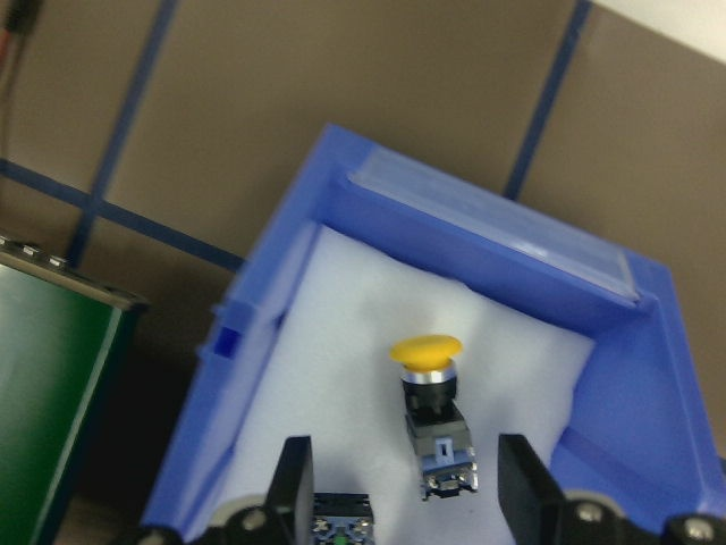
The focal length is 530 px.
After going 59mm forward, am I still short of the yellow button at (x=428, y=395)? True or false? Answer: true
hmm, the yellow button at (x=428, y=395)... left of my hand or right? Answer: right
